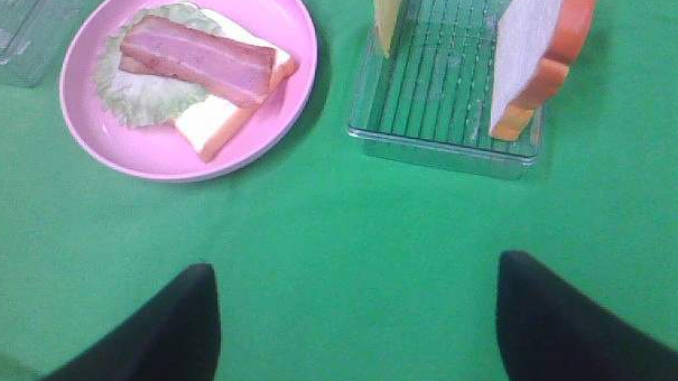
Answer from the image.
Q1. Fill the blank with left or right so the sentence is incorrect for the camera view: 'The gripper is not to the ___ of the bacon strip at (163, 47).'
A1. right

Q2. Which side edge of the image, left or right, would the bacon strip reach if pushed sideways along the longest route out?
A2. right

